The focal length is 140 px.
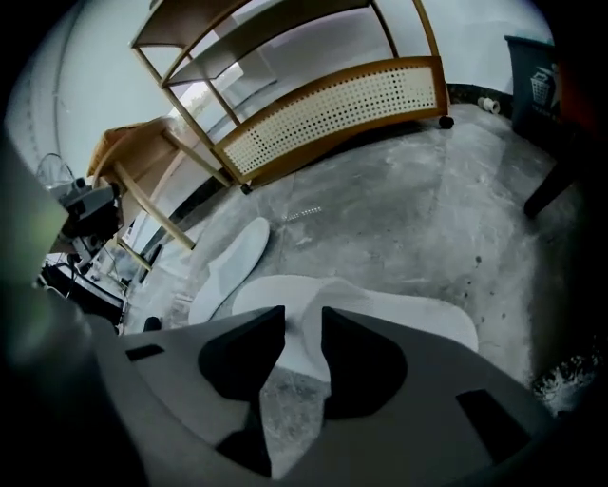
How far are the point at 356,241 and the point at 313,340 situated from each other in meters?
0.134

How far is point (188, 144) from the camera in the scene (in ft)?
1.740

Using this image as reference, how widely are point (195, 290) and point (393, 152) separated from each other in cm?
58.3

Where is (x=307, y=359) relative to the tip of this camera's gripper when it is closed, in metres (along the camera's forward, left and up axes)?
(0.024, -0.010, -0.076)

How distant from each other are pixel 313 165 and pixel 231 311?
1.314 ft

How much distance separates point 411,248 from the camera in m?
0.146

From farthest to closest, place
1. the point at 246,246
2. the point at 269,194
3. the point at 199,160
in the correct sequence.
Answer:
the point at 199,160, the point at 269,194, the point at 246,246

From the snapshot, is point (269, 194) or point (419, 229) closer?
point (419, 229)

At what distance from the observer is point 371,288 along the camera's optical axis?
0.144 meters

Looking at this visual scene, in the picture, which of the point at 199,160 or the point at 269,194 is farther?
the point at 199,160

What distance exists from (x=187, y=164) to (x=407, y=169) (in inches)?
40.11

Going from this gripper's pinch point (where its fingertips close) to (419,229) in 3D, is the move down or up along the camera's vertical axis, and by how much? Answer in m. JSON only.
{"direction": "up", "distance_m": 0.066}

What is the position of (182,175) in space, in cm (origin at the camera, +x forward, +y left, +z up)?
(69.6, 76.3, 40.6)

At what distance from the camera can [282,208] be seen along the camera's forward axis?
1.044ft

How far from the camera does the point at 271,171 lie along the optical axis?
16.14 inches

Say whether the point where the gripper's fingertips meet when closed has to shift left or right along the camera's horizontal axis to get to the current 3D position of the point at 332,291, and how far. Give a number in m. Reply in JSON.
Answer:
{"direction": "right", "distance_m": 0.040}

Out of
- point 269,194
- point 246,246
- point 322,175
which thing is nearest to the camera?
point 246,246

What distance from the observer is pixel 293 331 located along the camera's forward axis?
0.156 metres

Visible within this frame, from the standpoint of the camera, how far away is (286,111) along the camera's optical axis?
0.887ft

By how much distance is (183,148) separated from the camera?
19.29 inches

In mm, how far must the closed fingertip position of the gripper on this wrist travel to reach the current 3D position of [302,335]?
71

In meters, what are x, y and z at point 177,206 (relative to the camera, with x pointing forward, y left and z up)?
(0.900, 1.005, 0.264)

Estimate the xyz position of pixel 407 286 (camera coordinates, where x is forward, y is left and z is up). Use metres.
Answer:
(0.128, -0.107, -0.048)

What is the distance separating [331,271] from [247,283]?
14.9 centimetres

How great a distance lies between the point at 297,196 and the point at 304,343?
281 mm

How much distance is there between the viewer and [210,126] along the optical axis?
0.500 metres

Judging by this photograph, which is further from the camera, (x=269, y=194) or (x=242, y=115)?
(x=242, y=115)
